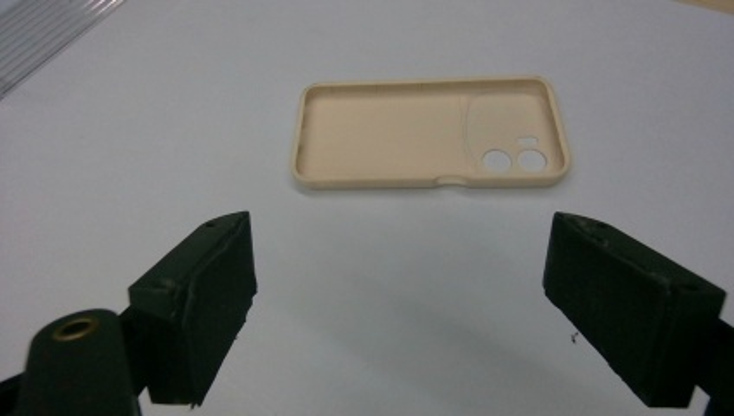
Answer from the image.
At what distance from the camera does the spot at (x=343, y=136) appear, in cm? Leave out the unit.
25.2
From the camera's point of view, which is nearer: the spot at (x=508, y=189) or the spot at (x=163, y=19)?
spot at (x=508, y=189)
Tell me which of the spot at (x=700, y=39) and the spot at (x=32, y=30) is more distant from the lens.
spot at (x=32, y=30)
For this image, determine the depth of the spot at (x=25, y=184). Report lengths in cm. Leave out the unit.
25.6
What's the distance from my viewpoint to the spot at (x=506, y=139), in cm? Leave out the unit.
24.0
